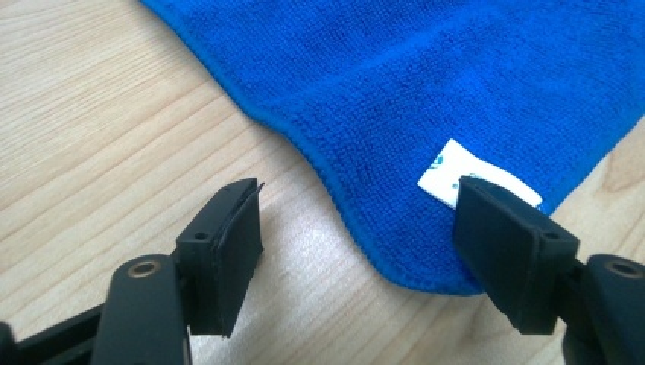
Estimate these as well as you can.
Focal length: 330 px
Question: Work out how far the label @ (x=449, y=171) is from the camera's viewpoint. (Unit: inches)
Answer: 3.9

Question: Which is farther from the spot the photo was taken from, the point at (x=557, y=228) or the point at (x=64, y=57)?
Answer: point at (x=64, y=57)

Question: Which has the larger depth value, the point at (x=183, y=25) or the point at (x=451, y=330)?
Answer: point at (x=183, y=25)

